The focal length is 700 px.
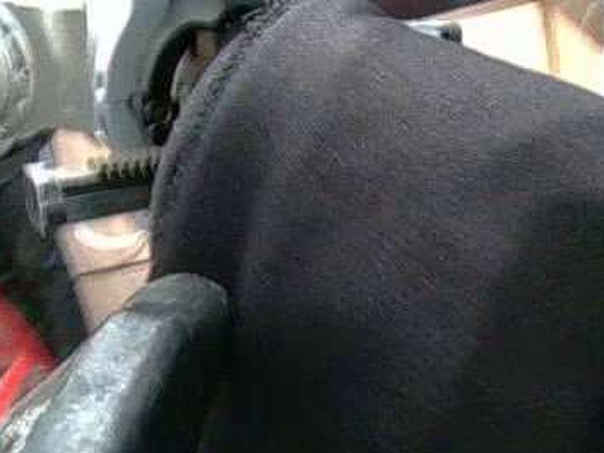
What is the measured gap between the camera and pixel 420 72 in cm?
10.3

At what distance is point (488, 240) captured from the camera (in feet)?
0.287

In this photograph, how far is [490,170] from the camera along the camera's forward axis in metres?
0.091

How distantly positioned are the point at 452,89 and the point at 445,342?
0.038 m

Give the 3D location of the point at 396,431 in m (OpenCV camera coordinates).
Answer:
(0.012, 0.026, 0.086)

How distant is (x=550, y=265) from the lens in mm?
87

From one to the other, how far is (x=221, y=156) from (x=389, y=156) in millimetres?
26

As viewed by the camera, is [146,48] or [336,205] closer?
[336,205]

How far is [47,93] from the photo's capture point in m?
0.243

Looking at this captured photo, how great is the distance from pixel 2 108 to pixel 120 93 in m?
0.091

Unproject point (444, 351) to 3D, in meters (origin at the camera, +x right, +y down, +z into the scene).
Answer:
(0.018, 0.016, 0.085)

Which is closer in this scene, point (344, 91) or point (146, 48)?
point (344, 91)

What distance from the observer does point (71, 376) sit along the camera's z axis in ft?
0.224

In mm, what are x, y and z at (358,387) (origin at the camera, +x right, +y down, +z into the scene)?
(7, 21, 88)

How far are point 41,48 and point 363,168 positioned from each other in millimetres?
177

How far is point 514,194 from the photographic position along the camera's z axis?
0.292 ft

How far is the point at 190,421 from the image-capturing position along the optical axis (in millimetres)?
82

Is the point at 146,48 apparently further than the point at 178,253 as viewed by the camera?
Yes

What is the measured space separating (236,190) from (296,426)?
36 mm

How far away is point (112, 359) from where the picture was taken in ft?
0.235

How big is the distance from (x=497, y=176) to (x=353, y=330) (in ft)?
0.092
